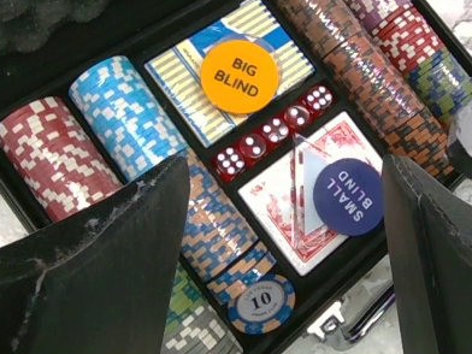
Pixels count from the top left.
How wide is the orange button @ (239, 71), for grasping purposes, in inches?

1.9 in.

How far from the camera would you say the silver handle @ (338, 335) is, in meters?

0.325 m.

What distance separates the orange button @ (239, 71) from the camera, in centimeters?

32.5 cm.

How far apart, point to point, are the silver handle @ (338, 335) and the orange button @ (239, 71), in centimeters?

17.6 cm.

